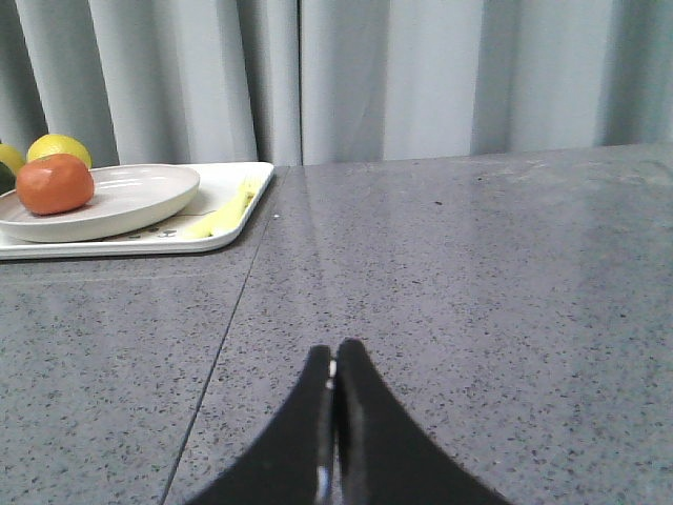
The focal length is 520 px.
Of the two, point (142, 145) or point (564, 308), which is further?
point (142, 145)

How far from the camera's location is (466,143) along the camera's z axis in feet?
2.33

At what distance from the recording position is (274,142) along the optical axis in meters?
0.71

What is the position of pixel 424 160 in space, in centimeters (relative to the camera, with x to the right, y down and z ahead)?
(12.3, -10.8, 70.1)

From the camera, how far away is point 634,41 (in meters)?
0.67

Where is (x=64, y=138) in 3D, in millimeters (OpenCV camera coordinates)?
(-328, -124, 637)

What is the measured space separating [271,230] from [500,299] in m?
0.22

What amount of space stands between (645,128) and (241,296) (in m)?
0.62

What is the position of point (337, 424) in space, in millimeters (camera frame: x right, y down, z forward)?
(1, 31, 87)

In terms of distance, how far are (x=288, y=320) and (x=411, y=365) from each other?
0.291ft

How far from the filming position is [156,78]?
2.316 ft

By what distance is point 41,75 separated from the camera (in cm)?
68.5

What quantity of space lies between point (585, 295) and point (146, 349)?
10.96 inches

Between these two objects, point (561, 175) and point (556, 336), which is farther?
point (561, 175)

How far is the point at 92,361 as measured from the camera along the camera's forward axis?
0.30 m

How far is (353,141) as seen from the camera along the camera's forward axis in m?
0.72

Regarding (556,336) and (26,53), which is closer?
(556,336)

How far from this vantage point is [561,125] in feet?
2.31

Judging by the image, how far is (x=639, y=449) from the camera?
0.22 metres

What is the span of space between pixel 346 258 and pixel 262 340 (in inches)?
4.99

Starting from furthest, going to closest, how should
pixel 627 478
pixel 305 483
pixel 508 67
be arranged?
pixel 508 67 → pixel 627 478 → pixel 305 483

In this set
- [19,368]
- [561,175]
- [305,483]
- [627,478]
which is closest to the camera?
[305,483]

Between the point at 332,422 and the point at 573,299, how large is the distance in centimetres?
29.7
